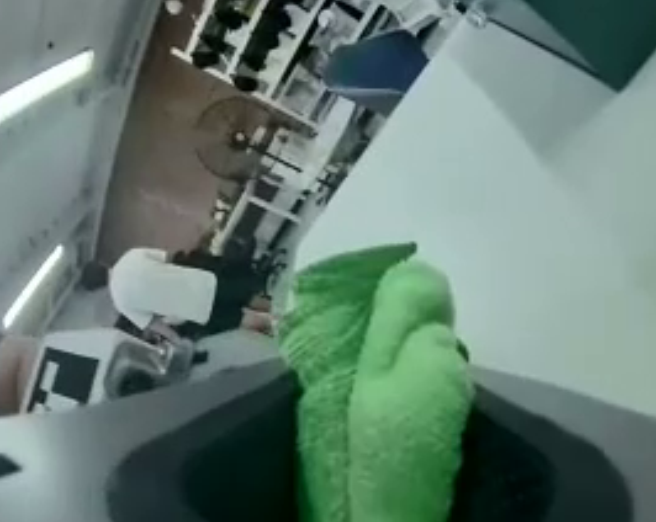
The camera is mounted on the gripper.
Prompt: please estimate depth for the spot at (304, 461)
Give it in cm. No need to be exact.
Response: From where the picture was taken, the spot at (304, 461) is about 9 cm away.

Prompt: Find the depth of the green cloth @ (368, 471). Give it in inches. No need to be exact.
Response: The distance from the camera to the green cloth @ (368, 471) is 3 in.

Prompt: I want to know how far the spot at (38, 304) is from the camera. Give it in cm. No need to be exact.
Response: The spot at (38, 304) lies at roughly 481 cm from the camera.

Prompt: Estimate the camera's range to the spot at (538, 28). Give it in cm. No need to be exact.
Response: The depth of the spot at (538, 28) is 13 cm.

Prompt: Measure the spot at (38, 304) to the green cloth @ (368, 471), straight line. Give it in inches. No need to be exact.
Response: Between the spot at (38, 304) and the green cloth @ (368, 471), the distance is 248 in.

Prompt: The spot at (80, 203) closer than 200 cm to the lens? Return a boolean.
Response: False

